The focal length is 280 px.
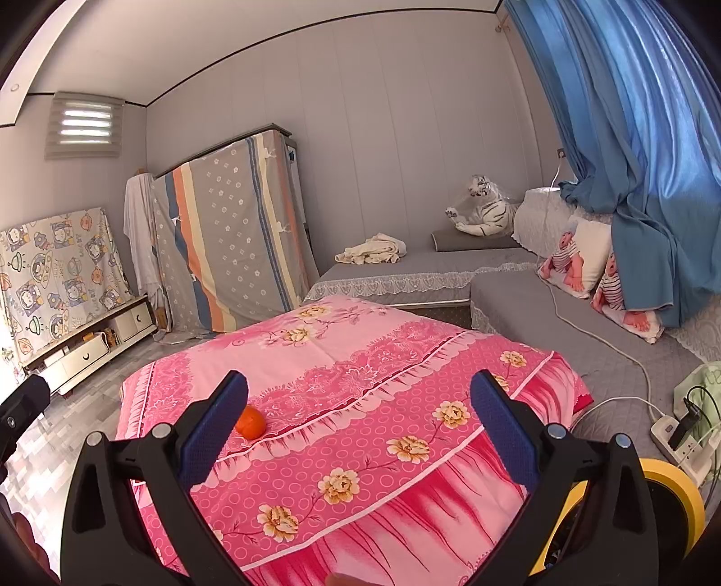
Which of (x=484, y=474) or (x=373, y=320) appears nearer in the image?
(x=484, y=474)

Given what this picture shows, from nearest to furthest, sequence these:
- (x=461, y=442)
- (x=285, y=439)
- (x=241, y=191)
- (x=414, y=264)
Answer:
1. (x=461, y=442)
2. (x=285, y=439)
3. (x=414, y=264)
4. (x=241, y=191)

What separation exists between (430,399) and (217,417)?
0.339 metres

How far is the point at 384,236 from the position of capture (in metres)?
2.091

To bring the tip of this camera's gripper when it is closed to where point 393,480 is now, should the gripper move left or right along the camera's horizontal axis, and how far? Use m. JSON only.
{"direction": "right", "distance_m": 0.034}

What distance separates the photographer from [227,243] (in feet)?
6.954

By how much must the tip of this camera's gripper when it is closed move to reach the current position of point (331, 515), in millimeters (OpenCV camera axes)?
(-30, 182, 78)

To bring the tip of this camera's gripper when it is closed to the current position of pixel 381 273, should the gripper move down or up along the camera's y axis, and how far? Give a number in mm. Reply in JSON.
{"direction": "up", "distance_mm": 157}

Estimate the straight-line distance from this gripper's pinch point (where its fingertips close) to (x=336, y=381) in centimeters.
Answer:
35.9

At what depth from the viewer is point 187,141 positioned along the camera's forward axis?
7.748 ft

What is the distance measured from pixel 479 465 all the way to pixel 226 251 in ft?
7.704

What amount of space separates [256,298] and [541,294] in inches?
80.46

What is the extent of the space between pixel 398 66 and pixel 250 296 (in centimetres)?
249.6

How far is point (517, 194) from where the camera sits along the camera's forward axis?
212.2 centimetres

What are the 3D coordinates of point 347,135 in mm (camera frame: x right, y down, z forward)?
(-114, -1417, 2205)

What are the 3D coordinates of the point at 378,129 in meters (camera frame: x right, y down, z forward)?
(0.159, -1.450, 2.150)

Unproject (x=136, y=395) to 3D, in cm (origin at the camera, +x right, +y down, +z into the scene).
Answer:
(-52.0, 23.7, 45.3)

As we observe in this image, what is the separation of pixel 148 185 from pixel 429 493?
3.410 m

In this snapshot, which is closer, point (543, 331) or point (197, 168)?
point (543, 331)

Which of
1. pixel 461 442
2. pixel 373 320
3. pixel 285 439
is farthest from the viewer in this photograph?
pixel 373 320

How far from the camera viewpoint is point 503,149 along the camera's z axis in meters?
2.029

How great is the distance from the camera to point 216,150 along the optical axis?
195.9cm

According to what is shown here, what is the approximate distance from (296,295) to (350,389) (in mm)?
1800

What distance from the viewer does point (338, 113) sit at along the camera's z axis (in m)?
2.143

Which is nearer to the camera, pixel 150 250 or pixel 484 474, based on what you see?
pixel 484 474

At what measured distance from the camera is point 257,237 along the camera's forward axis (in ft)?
6.787

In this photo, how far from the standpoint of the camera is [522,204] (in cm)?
193.5
